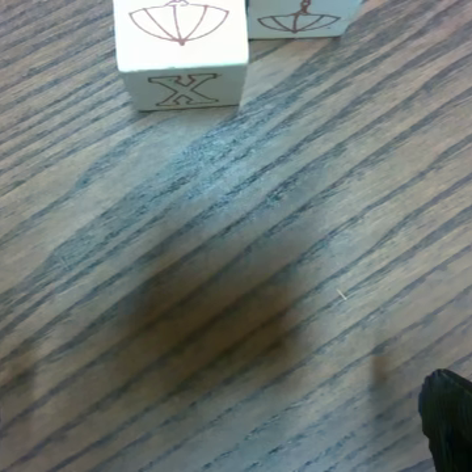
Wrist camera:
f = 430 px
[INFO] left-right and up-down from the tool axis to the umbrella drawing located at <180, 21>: Left by 1 centimetre and up by 7 centimetres
